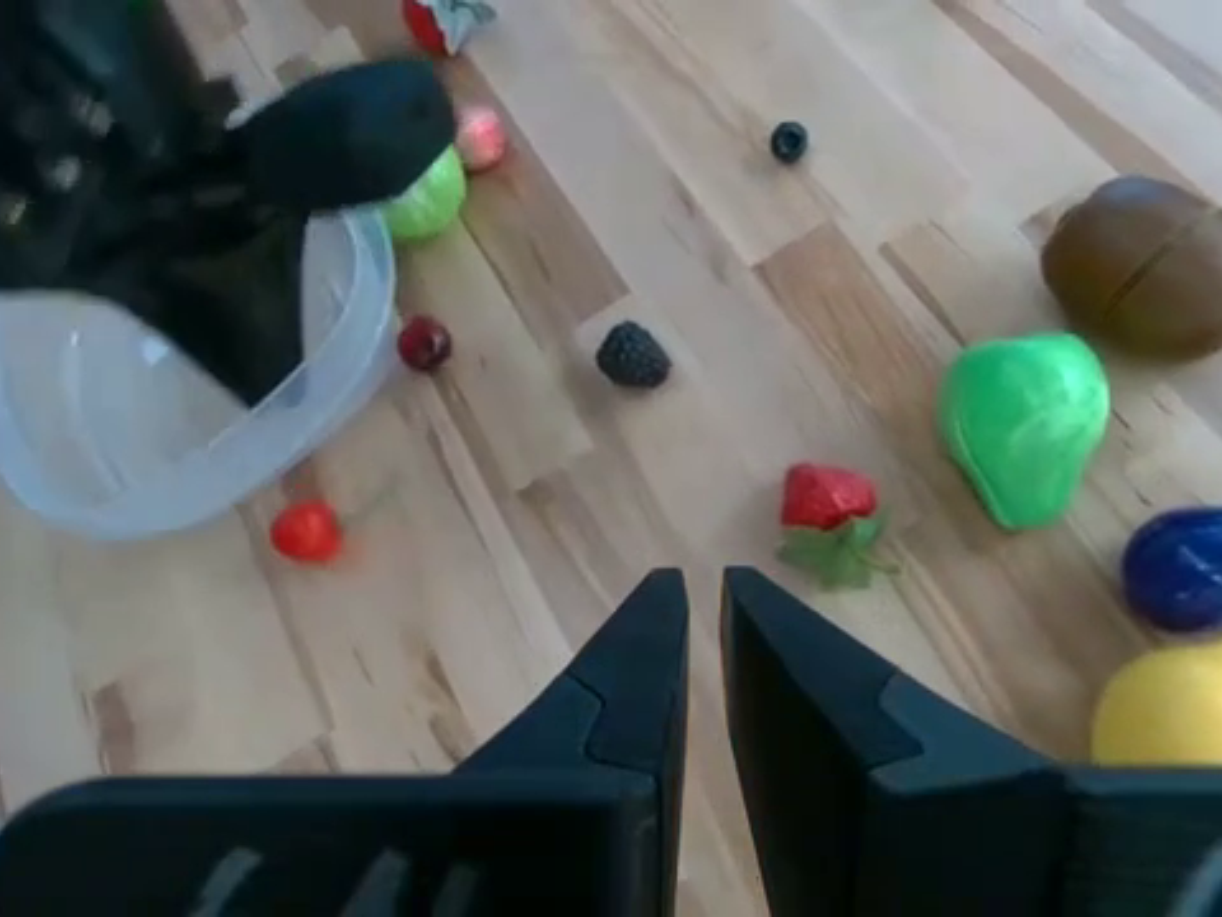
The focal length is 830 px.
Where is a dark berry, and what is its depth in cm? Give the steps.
Location: (635, 352)
Edges: (607, 333), (659, 385)
Size in pixels = √((659 - 607)² + (385 - 333)²) = 74 px
Real size ≈ 2.7 cm
Distance = focal length × real size / size in pixels = 830 × 2.7 / 74 = 30.3 cm
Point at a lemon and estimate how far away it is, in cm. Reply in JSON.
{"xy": [1190, 706], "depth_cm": 21.7}
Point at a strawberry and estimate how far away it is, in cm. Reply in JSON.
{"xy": [826, 497], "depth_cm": 26.2}
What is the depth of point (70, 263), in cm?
19.4
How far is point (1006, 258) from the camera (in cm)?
30.6
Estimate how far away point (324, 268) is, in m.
0.30
